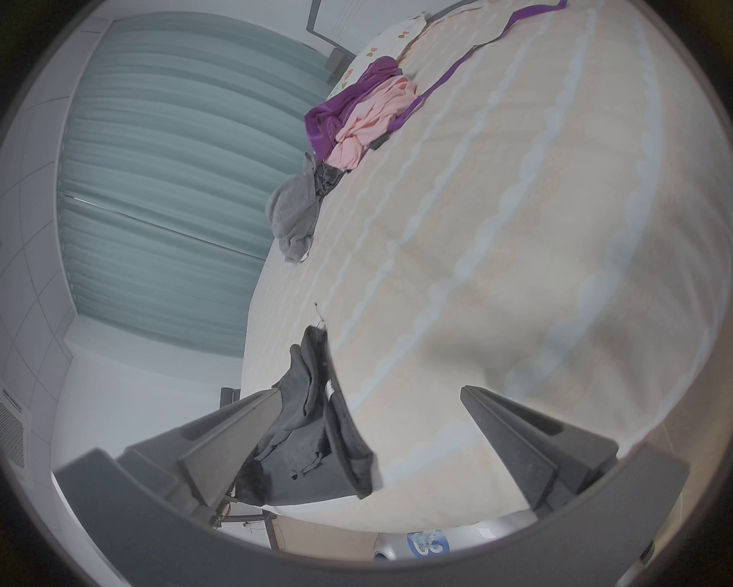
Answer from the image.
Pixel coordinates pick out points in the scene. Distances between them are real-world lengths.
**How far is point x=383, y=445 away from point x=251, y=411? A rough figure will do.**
125 mm

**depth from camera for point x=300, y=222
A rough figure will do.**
453 mm

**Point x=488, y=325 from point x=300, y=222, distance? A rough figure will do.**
460 mm

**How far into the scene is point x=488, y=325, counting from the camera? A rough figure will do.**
105 mm

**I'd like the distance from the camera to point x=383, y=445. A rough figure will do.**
140 mm

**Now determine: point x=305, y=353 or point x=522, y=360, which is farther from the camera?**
Point x=305, y=353

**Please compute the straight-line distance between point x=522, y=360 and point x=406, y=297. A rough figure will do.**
101 mm

